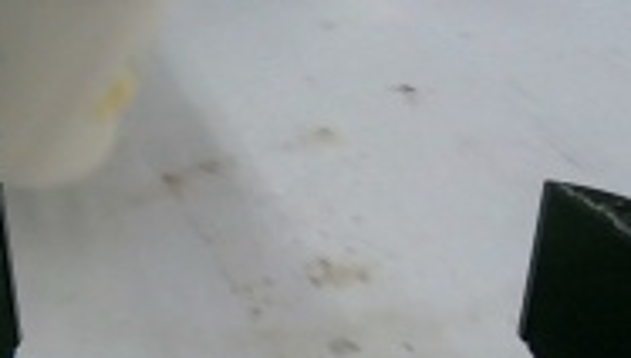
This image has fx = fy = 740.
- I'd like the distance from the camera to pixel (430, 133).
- ~31.9cm
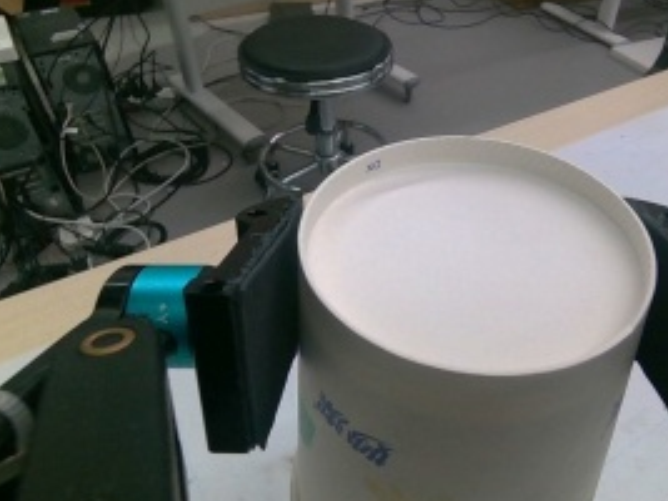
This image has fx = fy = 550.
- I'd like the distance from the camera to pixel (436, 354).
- ~7.2cm
